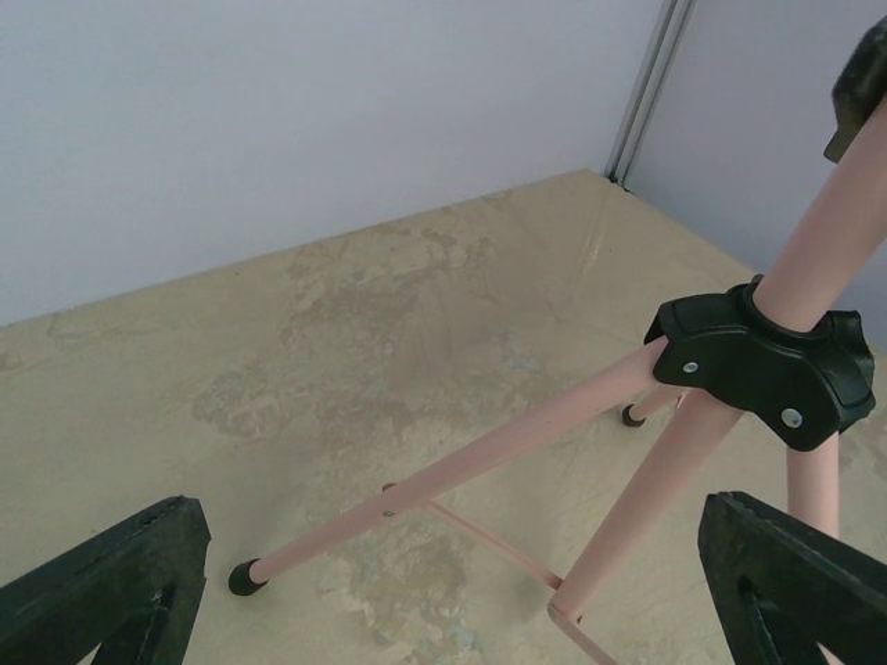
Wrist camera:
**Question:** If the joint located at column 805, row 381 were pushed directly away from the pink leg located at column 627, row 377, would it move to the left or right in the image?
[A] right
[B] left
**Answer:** [A]

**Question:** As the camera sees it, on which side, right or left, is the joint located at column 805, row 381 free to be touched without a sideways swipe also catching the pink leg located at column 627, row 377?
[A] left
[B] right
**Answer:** [B]

